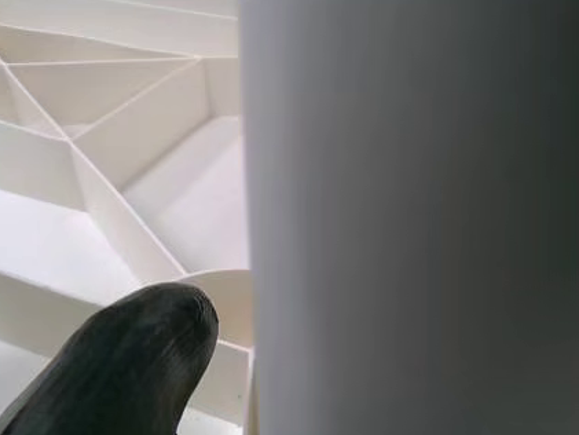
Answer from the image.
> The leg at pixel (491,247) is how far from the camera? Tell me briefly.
The z-distance from the camera to the leg at pixel (491,247) is 49 millimeters.
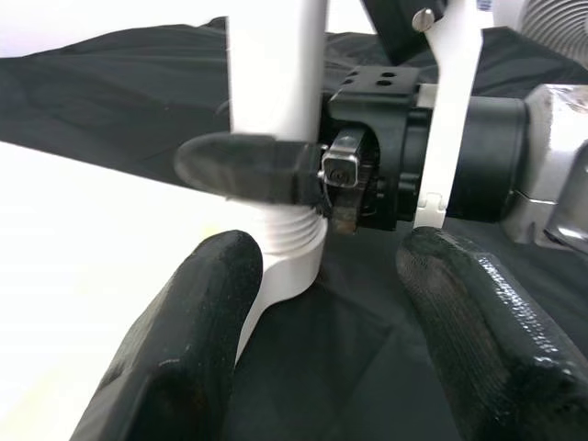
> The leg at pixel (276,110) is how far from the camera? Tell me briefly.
The z-distance from the camera to the leg at pixel (276,110) is 129 millimeters.
